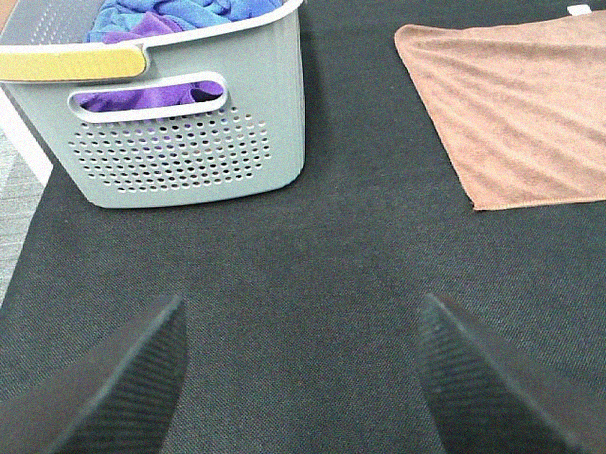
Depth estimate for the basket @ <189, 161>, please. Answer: around 42.8cm
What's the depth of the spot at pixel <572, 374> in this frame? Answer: around 34.6cm
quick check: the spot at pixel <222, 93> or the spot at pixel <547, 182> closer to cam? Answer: the spot at pixel <222, 93>
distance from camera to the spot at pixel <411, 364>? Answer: around 35.9cm
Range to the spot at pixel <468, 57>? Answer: around 61.3cm
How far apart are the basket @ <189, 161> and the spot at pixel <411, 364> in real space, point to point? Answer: around 25.7cm
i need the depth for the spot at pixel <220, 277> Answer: around 42.2cm
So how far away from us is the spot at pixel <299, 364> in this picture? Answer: around 36.5cm
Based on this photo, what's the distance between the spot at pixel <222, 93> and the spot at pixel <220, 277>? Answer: around 16.2cm
